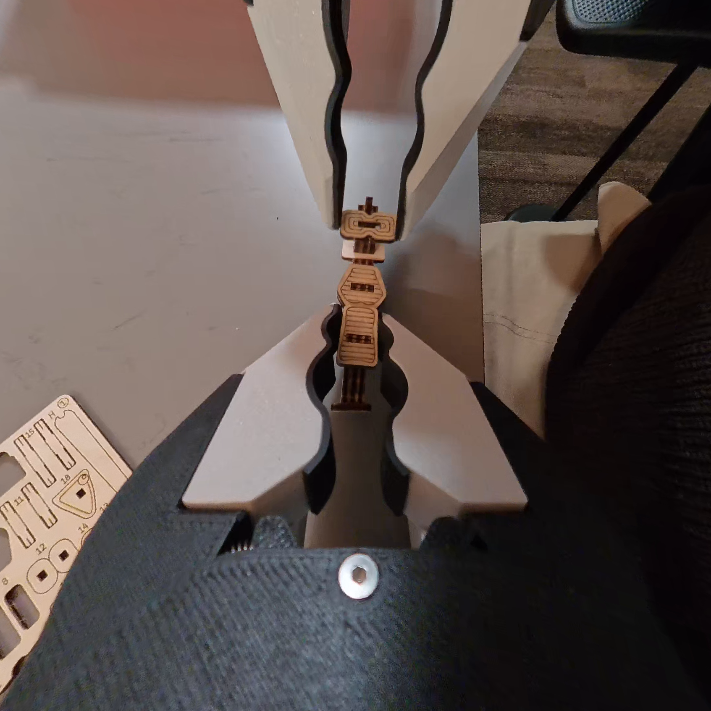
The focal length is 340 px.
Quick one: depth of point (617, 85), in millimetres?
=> 1140 millimetres
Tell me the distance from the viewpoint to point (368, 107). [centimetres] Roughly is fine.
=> 21 centimetres
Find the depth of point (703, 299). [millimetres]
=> 144 millimetres
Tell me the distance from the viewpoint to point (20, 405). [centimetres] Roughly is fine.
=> 16 centimetres
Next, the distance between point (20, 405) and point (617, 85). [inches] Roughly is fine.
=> 69 inches
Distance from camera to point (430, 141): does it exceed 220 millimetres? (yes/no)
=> no
